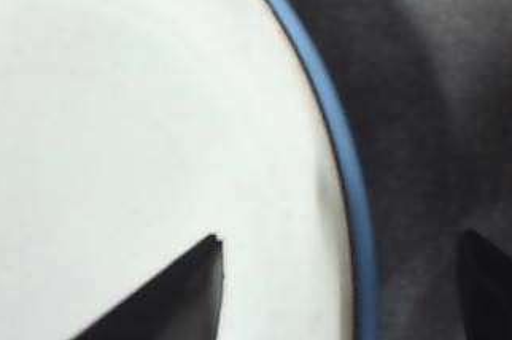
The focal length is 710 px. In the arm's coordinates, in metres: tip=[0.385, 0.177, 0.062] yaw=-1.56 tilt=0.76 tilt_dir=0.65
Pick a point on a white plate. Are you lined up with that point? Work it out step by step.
White plate: pixel (72, 88)
Spot straight below the gripper: (350, 256)
Gap right in the picture ≈ -0.087 m
Gap up in the picture ≈ 0.040 m
Picture right, in the arm's axes = (cos(yaw), sin(yaw)) = (cos(-1.56), sin(-1.56)) = (0.011, -1.000)
Picture up, in the arm's axes = (-sin(yaw), cos(yaw)) = (1.000, 0.011)
Move = gap right · picture right + gap up · picture up = -0.087 · (0.011, -1.000) + 0.040 · (1.000, 0.011) = (0.039, 0.087) m
New position = tip + move = (0.385, 0.177) + (0.039, 0.087) = (0.424, 0.264) m
Length of the move = √(0.039² + 0.087²) = 0.095 m
Lined up (within 0.02 m)? 0.095 ≥ 0.02, so no
